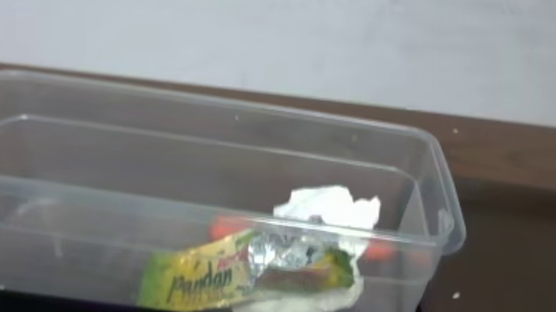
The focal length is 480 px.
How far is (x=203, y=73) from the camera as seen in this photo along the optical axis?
2.013ft

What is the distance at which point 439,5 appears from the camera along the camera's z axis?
551 millimetres

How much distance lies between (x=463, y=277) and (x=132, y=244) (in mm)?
237

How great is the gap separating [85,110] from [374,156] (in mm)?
215

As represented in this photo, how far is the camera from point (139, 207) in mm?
242

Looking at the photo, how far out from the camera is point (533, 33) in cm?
55.6

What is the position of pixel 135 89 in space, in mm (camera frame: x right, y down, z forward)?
(-101, -47, 358)

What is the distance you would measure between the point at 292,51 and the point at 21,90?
315mm

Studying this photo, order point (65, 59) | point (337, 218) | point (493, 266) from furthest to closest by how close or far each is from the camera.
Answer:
point (65, 59), point (493, 266), point (337, 218)

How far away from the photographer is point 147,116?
362 mm

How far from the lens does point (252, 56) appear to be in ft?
1.965

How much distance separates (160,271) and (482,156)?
0.397m

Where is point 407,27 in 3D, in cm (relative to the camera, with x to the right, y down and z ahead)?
(15.3, -15.1, 56.5)

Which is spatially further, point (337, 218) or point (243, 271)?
point (337, 218)

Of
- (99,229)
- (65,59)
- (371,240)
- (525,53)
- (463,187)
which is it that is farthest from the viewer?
(65,59)

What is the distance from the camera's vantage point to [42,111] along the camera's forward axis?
0.369 metres

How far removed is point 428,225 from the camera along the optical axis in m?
0.285

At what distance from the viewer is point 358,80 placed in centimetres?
60.1

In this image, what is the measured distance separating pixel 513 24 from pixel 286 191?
0.373 m

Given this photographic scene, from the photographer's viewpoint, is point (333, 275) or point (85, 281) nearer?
point (333, 275)

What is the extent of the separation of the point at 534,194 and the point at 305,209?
0.265m

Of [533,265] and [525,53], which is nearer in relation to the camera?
[533,265]

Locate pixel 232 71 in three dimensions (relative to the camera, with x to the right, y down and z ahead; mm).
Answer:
(-54, -103, 609)
